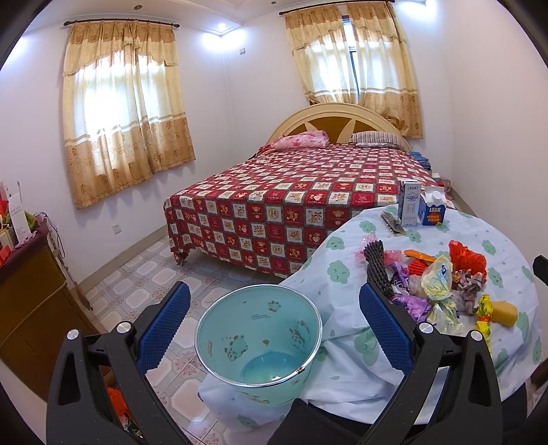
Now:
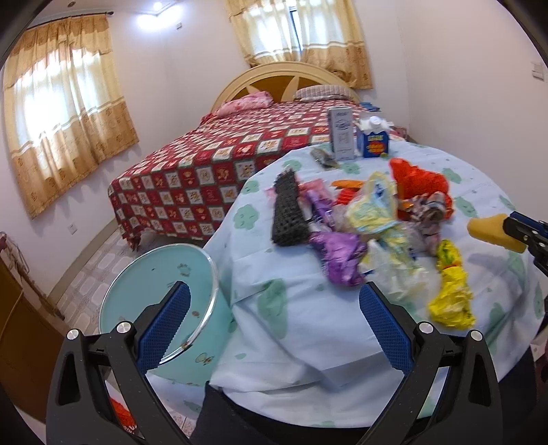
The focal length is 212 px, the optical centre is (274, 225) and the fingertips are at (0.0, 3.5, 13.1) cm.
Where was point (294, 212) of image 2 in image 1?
[384, 277]
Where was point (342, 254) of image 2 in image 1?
[418, 312]
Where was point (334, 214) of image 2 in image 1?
[410, 281]
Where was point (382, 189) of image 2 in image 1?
[445, 269]
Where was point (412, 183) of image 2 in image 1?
[462, 260]
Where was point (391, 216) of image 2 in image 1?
[449, 289]
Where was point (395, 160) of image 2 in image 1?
[453, 240]
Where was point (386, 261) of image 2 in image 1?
[443, 318]
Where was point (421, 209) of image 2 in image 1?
[465, 281]
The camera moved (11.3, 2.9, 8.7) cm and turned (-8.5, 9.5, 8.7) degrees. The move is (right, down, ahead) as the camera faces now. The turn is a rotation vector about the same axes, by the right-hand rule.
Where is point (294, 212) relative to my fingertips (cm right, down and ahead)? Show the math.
Same point in image 1: (384, 277)
Lens distortion: too large to triangulate
Depth by eye ≈ 26.3 cm
Right of the camera = (x - centre x) * depth / focal length = (294 - 274) * 26.3 / 212 = 2.5 cm
Down from the camera = (y - centre y) * depth / focal length = (212 - 225) * 26.3 / 212 = -1.6 cm
From the fingertips = (right, down, depth) - fingertips = (2.5, -1.6, 26.3) - (0.0, 3.5, 13.1) = (2.5, -5.1, 13.2) cm
Between the fingers? no
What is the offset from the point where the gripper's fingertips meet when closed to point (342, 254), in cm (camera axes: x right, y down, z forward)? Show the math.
Same point in image 1: (418, 312)
Lens distortion: too large to triangulate
Depth by eye ≈ 18.8 cm
Right of the camera ≈ 6.3 cm
Down from the camera ≈ 2.7 cm
From the fingertips = (right, down, depth) - fingertips = (6.3, 2.7, 18.8) - (0.0, 3.5, 13.1) = (6.3, -0.8, 5.7) cm
Between the fingers? no
